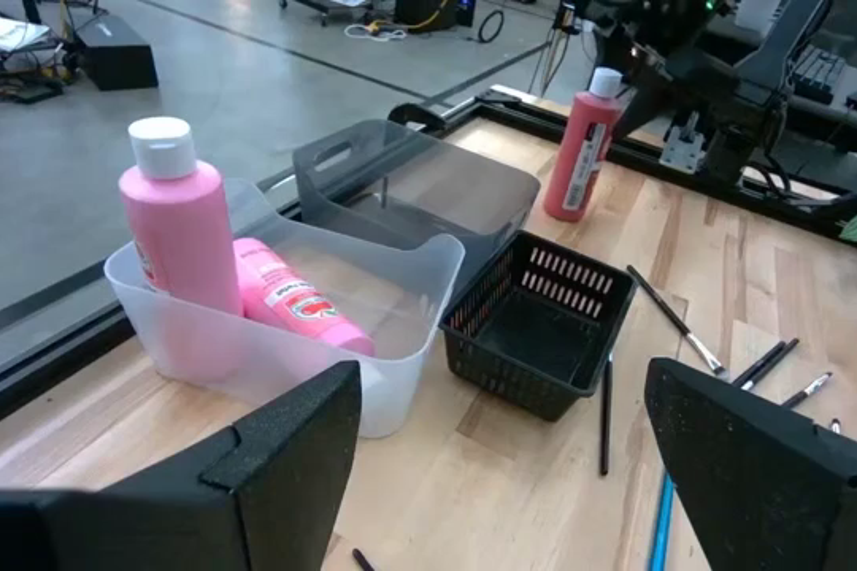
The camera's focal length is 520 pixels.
**With the white cap at (159, 134) as the goal, is the required motion of the black basket at (534, 319) to the left or to the right in the image?**
left

**Answer down or up: on screen, which way is the black basket at (534, 319) from the white cap at (159, 134)?**
down

**So to get the white cap at (159, 134) to the black basket at (534, 319), are we moving it closer to the camera or farther from the camera?**
farther

